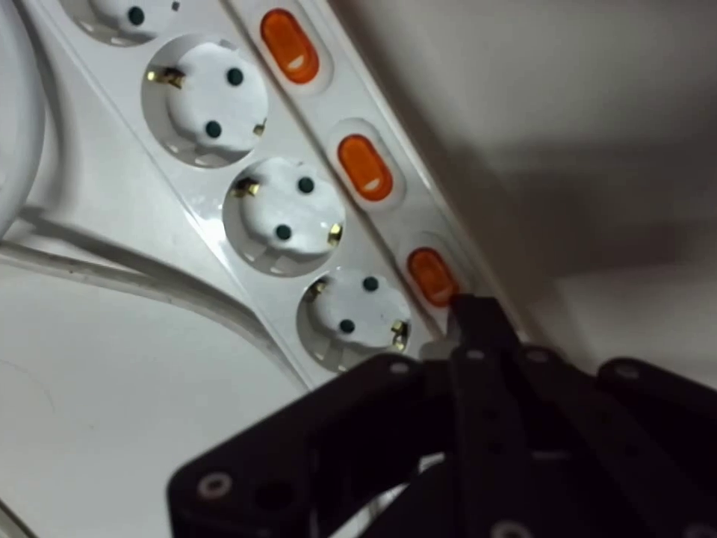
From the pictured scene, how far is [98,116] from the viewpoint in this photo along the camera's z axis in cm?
21.1

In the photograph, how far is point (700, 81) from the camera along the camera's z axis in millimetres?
187

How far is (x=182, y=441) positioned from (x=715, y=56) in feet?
0.856

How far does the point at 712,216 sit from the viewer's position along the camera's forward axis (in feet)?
0.654

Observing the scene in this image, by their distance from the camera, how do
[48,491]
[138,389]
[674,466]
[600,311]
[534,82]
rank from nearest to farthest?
[674,466], [534,82], [600,311], [138,389], [48,491]

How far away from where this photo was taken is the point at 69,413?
25.3 cm

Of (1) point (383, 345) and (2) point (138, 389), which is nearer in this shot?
(1) point (383, 345)

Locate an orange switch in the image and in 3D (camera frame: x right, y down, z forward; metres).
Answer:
(433, 276), at (0.024, 0.002, 0.177)

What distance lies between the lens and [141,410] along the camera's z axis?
249 mm

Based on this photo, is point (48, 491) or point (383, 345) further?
point (48, 491)

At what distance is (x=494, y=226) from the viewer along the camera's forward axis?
0.209m

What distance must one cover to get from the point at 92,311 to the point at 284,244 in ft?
0.325

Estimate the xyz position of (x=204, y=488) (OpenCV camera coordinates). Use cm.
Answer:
(-2.4, 3.4, 8.5)

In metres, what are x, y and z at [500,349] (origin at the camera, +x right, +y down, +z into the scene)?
(0.035, 0.020, 0.133)

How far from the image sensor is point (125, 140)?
0.213m

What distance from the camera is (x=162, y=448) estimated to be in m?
0.254

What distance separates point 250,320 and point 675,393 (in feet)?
0.525

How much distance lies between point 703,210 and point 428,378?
0.142 metres
